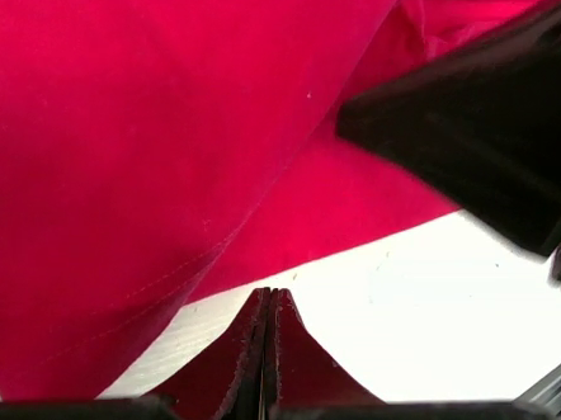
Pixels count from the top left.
Say the depth of the spot at pixel (122,221). (in centimeters) Format: JSON
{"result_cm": 15.3}

Say the depth of the spot at pixel (434,213). (in centimeters) Format: JSON
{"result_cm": 26.1}

Say the depth of the spot at pixel (551,38). (in centimeters) Format: JSON
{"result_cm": 11.7}

Say the depth of the spot at pixel (177,231). (in centimeters) Format: JSON
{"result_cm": 16.1}

Say the depth of the spot at pixel (537,350). (in centimeters) Format: JSON
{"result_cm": 39.4}

Say the depth of the spot at pixel (444,371). (in centimeters) Format: JSON
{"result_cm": 30.7}

Estimate the real-world distance between the spot at pixel (434,213) and the spot at pixel (122,221). (in centimeters) Format: JSON
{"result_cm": 16.9}

Give the depth of the spot at pixel (547,102) relative to the camera. (in centimeters) Format: JSON
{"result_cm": 12.7}

